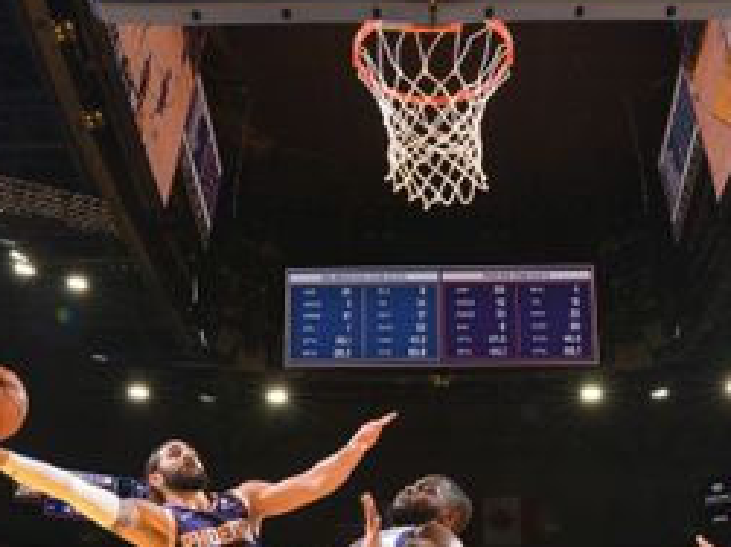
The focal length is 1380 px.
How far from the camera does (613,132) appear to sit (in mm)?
21380

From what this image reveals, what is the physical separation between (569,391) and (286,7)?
18264mm

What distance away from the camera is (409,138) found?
10.8 metres

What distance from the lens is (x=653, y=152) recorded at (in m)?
22.1

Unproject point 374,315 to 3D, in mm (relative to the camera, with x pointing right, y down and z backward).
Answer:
(133, 587, -18810)

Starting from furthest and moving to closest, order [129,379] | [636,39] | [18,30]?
[129,379]
[636,39]
[18,30]

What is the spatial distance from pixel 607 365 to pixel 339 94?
660 cm

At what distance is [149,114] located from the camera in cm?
1386

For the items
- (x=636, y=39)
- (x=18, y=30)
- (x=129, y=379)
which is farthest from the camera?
(x=129, y=379)

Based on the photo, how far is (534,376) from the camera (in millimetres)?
24366

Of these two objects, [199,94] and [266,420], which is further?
[266,420]

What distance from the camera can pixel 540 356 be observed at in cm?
1838

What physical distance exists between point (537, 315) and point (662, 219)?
18.2ft

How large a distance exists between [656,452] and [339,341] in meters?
11.4

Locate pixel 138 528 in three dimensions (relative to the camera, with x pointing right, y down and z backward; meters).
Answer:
(-0.96, 1.08, -5.83)

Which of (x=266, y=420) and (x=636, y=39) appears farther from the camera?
(x=266, y=420)

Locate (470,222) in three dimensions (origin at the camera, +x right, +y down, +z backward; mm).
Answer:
(1859, -879, -24275)

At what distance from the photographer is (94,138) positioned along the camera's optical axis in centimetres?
1457

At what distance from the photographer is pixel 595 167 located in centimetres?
2250

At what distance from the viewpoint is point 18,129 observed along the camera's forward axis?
16.2 m

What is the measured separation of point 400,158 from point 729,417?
17083 mm

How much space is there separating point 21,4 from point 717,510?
18497 millimetres

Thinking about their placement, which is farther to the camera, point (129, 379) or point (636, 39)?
point (129, 379)
